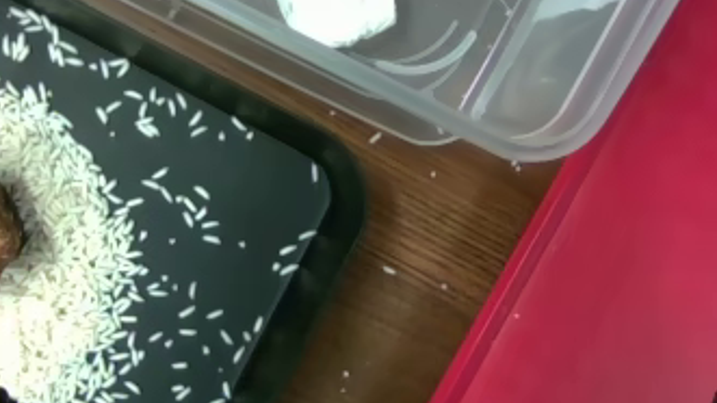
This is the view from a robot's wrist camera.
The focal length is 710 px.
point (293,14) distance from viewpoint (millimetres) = 232
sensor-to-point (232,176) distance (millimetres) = 257
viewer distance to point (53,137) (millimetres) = 249
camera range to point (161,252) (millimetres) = 257
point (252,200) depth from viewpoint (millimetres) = 258
